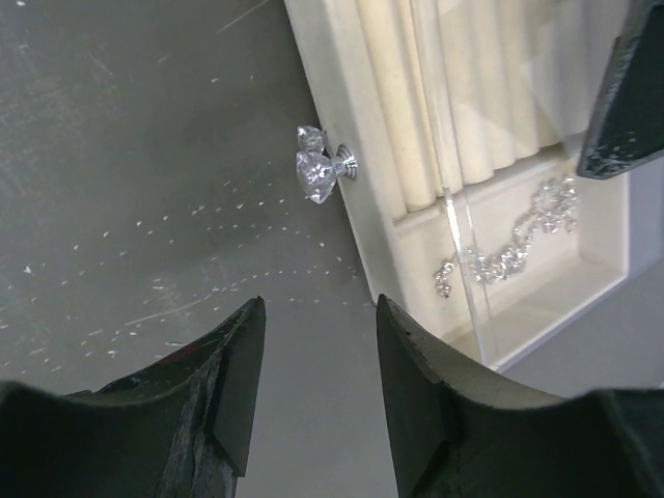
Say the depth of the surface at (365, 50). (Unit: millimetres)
Roughly 171 mm
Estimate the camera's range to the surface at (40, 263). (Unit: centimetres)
Roughly 18.7 cm
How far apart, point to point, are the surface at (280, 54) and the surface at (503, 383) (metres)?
Roughly 0.193 m
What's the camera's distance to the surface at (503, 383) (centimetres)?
Roughly 8.0 cm
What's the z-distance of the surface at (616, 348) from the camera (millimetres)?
Roughly 442 mm
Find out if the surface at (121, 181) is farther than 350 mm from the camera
No
